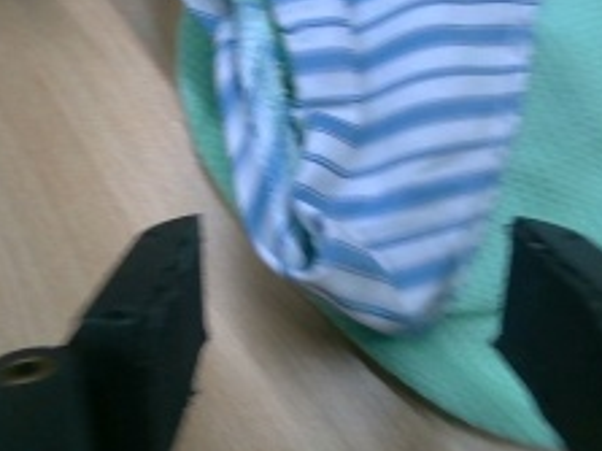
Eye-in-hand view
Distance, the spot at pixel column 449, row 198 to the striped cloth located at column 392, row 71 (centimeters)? 2.8
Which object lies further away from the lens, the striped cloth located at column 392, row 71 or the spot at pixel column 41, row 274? spot at pixel column 41, row 274
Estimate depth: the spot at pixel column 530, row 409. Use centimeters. 12.5
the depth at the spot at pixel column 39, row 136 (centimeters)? 15.2
